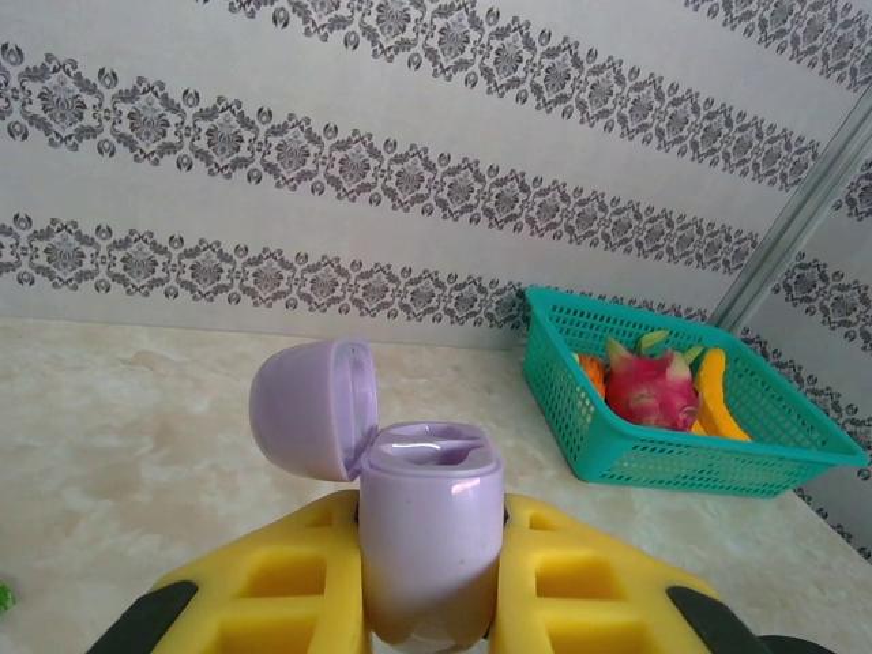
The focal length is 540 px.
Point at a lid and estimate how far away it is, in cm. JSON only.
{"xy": [314, 402], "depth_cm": 8.0}
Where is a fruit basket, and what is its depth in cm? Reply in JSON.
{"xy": [706, 459], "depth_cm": 53.6}
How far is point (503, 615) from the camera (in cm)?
6.6
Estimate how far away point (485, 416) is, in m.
0.599
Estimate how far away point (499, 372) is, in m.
0.685
